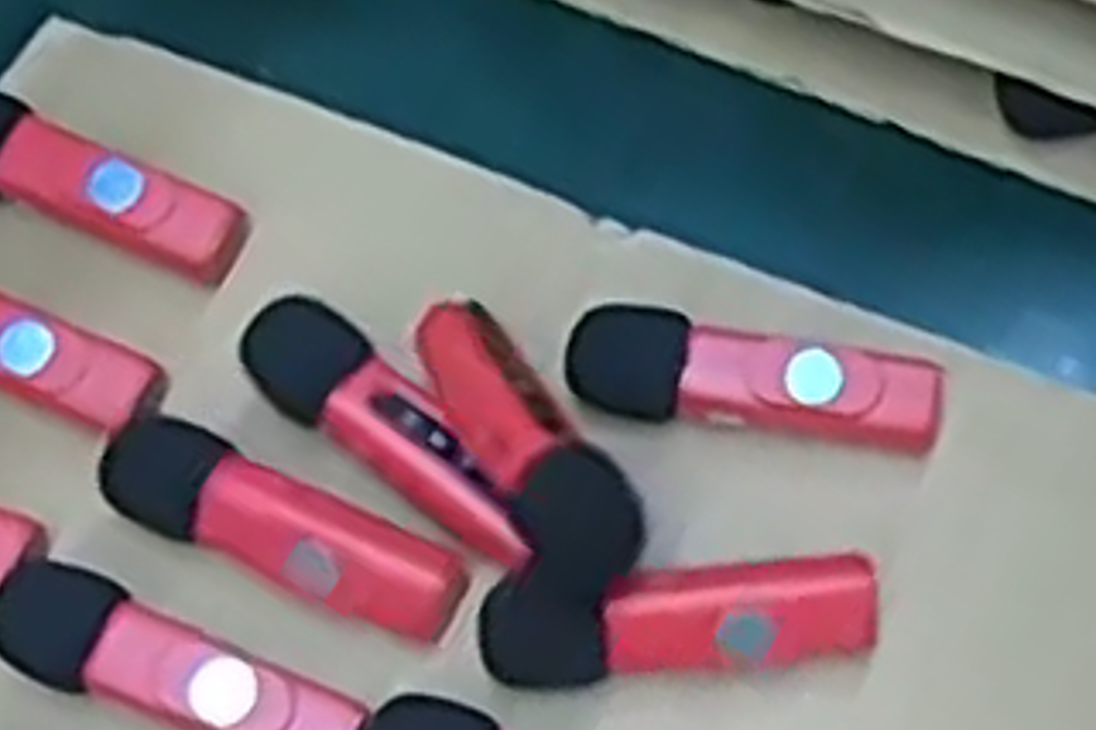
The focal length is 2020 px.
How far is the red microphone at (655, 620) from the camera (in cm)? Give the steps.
Opposite edges: (478, 635), (880, 610)
Real span across the view ~ 6.7 cm
Span in pixels = sqrt((880 - 478)**2 + (635 - 610)**2) = 403 px
Distance from the camera = focal length * real span / span in pixels = 2020 * 6.7 / 403 = 33.6 cm
